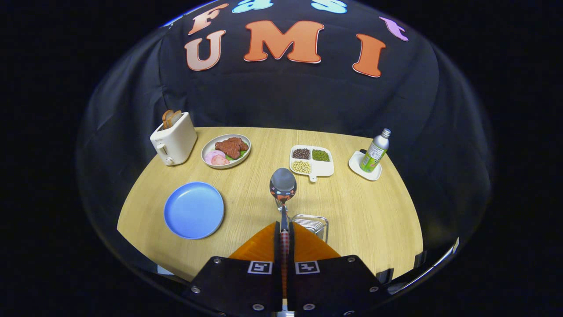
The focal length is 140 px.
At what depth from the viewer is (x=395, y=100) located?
496 millimetres

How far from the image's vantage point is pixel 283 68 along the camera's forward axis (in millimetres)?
495

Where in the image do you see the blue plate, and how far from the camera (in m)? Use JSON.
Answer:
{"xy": [194, 210], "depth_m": 0.336}

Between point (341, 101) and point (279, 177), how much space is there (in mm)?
597

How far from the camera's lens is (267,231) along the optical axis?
11.6 cm

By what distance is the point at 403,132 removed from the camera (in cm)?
61.3

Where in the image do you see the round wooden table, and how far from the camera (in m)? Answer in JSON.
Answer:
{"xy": [365, 211], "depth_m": 0.345}

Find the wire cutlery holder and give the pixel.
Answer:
[313, 221]

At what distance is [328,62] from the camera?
43.9 centimetres

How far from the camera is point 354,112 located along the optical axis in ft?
2.01

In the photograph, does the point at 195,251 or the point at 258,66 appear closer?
the point at 195,251

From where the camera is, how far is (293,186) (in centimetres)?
18.9

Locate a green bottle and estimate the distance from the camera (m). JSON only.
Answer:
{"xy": [375, 151], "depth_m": 0.388}

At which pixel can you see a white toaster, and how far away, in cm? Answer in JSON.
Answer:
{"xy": [173, 139], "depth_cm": 39.0}

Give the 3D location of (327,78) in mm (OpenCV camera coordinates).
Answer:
(184, -431, 506)

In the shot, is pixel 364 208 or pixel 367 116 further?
pixel 367 116

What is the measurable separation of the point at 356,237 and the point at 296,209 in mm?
186

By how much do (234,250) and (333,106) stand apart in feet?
2.42

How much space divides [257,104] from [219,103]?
0.23 metres

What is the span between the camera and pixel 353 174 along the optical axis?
18.02 inches

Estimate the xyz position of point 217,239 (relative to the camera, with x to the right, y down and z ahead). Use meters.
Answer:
(-0.173, 0.219, 0.290)

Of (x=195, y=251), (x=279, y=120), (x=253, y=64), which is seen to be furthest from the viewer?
(x=279, y=120)

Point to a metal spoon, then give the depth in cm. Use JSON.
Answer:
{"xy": [283, 185], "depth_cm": 18.7}
